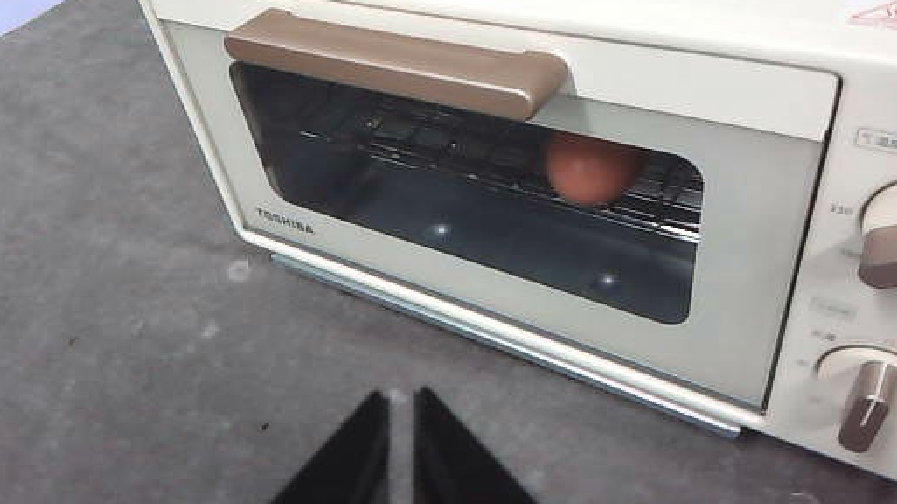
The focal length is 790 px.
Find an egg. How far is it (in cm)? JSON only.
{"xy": [590, 170], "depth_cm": 33.2}
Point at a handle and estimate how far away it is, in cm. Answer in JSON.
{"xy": [493, 83], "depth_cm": 25.3}
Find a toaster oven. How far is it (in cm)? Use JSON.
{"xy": [446, 0], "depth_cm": 27.5}
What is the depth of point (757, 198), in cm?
25.8
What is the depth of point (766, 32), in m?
0.227
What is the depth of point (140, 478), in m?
0.389
